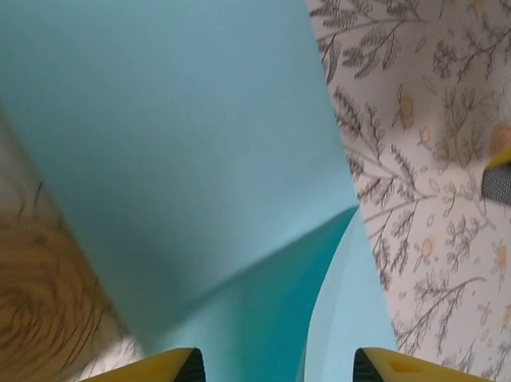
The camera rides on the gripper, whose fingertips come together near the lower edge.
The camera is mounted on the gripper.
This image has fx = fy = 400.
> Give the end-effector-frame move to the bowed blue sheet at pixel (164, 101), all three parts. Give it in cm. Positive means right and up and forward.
-3.0, 5.5, 3.9
